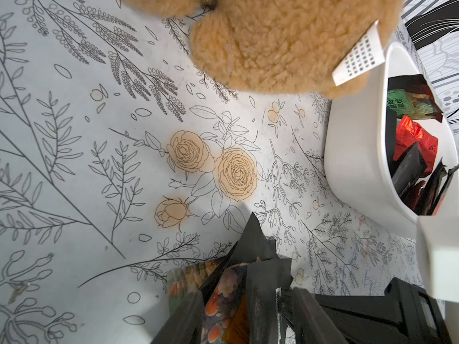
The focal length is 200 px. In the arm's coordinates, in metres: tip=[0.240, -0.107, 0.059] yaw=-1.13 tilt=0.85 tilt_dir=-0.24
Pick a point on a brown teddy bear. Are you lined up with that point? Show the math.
Brown teddy bear: pixel (280, 41)
Spot straight below the gripper: (218, 284)
Offset right in the picture ~ 0.012 m
Offset up in the picture ~ 0.122 m
Picture right, in the arm's axes = (cos(yaw), sin(yaw)) = (cos(-1.13), sin(-1.13)) = (0.427, -0.904)
Picture up, in the arm's axes = (-sin(yaw), cos(yaw)) = (0.904, 0.427)
Move = offset right * picture right + offset up * picture up = 0.012 * (0.427, -0.904) + 0.122 * (0.904, 0.427) = (0.115, 0.041) m
Target = tip + move = (0.240, -0.107) + (0.115, 0.041) = (0.355, -0.066) m
Length of the move = sqrt(0.115**2 + 0.041**2) = 0.122 m
Lined up (within 0.02 m)? 0.122 >= 0.02, so no
